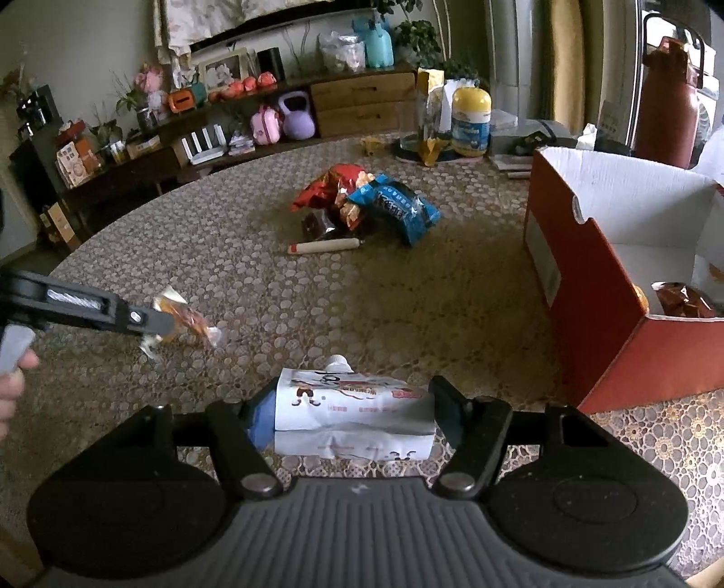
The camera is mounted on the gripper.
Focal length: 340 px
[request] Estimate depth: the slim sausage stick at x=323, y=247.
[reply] That's 35.6 centimetres.
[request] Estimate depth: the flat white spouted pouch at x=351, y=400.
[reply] That's 12.0 centimetres.
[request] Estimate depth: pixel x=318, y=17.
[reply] That's 130.8 centimetres.
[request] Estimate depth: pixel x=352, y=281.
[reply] That's 32.3 centimetres.
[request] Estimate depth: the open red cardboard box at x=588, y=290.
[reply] That's 18.0 centimetres.
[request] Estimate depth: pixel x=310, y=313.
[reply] That's 30.2 centimetres.
